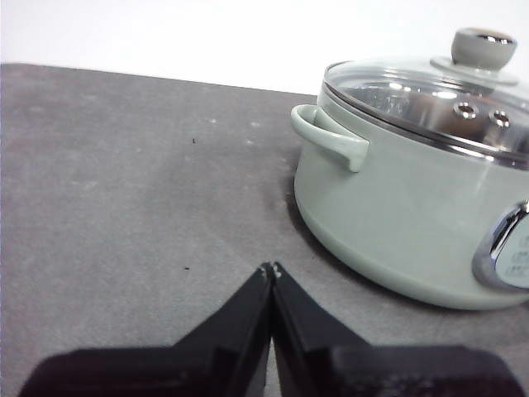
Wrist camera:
the steamer seen at [397, 215] left-right relation to gripper: right
distance from camera to the steamer seen at [397, 215]: 26.2 centimeters
